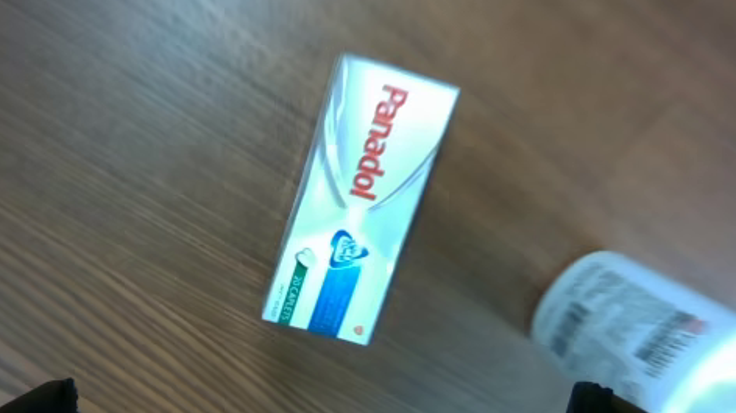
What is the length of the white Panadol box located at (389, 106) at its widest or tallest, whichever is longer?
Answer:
roughly 12.0 centimetres
